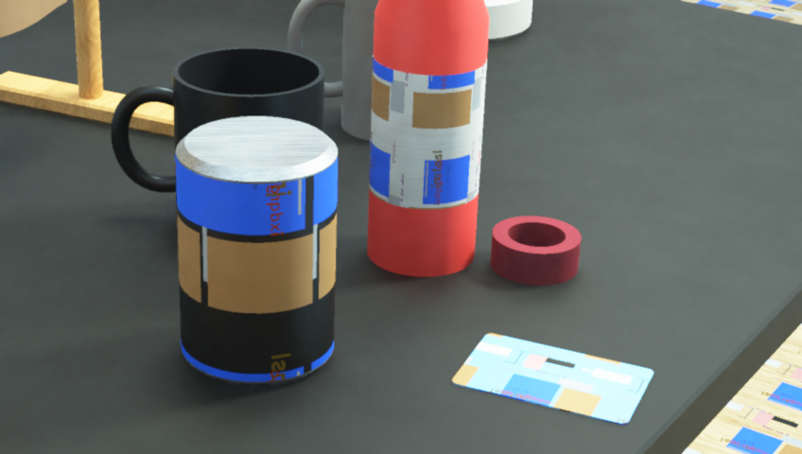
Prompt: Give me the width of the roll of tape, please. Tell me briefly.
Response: I'd put it at 4.8cm.

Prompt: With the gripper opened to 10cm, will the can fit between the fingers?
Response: yes

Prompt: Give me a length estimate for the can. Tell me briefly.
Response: It's 12.7cm long.

